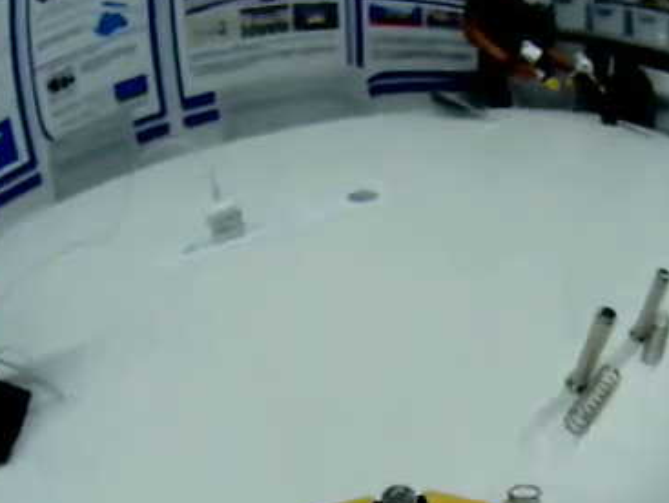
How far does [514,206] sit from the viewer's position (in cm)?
42.4

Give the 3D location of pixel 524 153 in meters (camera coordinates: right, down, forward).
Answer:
(0.346, -0.197, 0.653)

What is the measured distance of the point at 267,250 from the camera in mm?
378

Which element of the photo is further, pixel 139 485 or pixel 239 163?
pixel 239 163

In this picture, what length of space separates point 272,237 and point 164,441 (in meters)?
0.245

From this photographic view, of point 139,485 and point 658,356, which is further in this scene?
point 658,356

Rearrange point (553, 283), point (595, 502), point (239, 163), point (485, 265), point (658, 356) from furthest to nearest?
point (239, 163) → point (485, 265) → point (553, 283) → point (658, 356) → point (595, 502)

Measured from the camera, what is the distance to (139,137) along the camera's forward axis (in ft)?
5.838

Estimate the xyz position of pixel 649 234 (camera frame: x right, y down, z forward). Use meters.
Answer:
(0.374, -0.039, 0.354)

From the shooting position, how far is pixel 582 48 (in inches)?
87.70

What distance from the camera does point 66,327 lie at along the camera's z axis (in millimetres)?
308

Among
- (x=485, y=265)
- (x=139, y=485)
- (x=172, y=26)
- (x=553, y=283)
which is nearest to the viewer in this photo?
(x=139, y=485)

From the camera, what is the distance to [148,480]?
6.61 inches

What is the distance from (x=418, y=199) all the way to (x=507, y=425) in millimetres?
324

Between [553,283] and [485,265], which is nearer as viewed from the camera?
[553,283]

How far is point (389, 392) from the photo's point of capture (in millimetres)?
208

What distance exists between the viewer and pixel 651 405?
162 millimetres

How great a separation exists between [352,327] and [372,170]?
36.3 centimetres

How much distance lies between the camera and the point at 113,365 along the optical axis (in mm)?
254

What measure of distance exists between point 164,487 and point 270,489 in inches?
2.40

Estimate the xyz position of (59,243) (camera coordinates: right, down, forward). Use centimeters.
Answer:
(-45.4, -3.6, 52.1)

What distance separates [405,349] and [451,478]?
0.312 ft

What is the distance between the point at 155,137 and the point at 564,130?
182.1 cm
